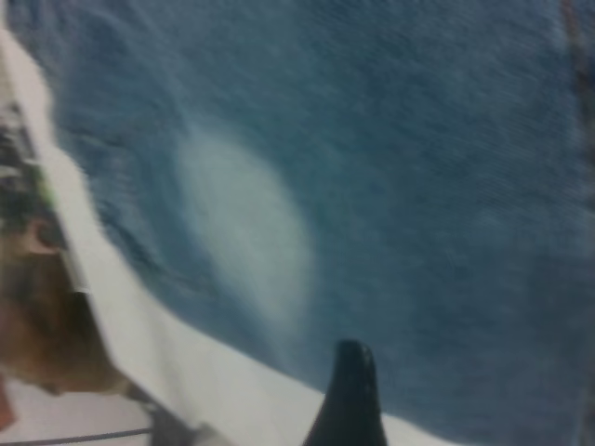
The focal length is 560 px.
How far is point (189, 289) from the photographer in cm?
35.9

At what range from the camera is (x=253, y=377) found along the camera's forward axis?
35.2 cm

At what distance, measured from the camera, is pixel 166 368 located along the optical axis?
53.9cm

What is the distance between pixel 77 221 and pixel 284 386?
0.457 meters

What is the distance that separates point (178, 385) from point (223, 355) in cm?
15.6

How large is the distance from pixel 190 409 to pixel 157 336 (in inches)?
2.85

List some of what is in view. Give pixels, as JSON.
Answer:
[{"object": "faded denim", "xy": [243, 222]}]

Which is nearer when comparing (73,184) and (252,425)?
(252,425)

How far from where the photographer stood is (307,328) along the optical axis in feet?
0.819

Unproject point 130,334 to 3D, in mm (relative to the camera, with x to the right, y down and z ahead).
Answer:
(-182, 122, 645)

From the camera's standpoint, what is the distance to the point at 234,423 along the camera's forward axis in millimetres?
412

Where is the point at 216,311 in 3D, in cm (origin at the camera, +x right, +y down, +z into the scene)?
(-4.4, 5.0, 33.4)

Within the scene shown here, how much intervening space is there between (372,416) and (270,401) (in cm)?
26.0

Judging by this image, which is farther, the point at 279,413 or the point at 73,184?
the point at 73,184

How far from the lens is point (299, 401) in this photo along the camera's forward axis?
0.306 metres

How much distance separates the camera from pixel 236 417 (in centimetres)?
40.6

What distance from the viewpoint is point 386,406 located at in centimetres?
21.6
